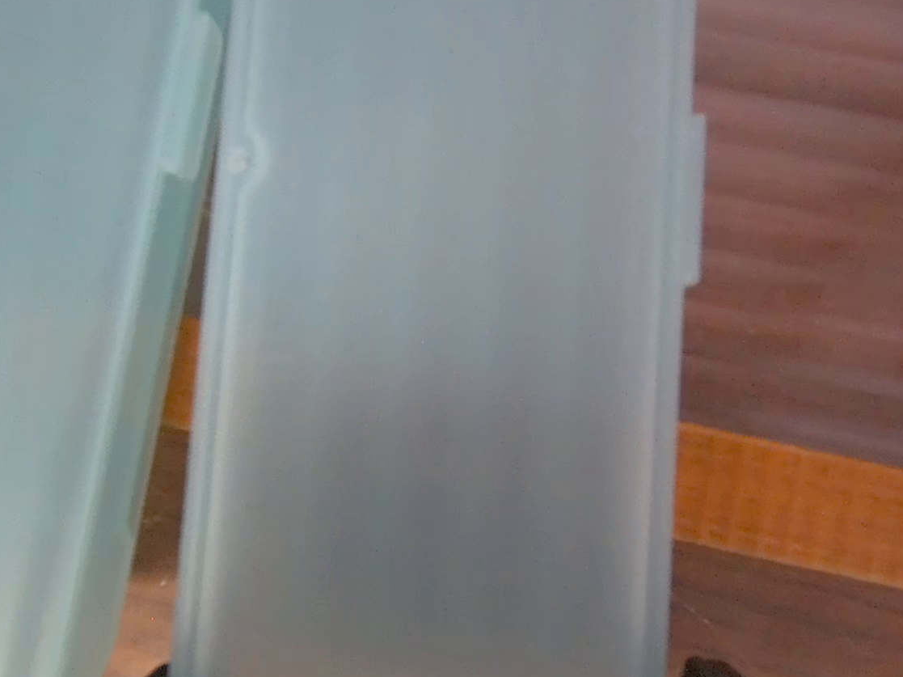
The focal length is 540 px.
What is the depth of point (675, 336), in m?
0.087
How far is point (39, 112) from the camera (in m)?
0.091
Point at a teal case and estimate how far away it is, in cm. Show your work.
Pixel: (425, 401)
Edge pixels: (200, 365), (678, 400)
Size in pixels = sqrt((678 - 200)^2 + (400 - 365)^2) = 479 px
Real size: about 7.6 cm
Depth = focal length * real size / size in pixels = 540 * 7.6 / 479 = 8.6 cm
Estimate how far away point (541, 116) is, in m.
0.090
